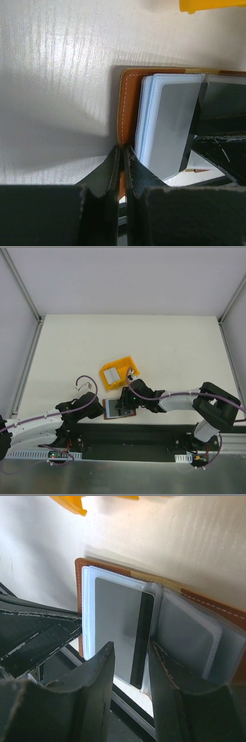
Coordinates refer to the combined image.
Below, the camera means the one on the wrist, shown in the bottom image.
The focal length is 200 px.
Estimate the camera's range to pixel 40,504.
~0.203 meters

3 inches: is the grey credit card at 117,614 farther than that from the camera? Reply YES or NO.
YES

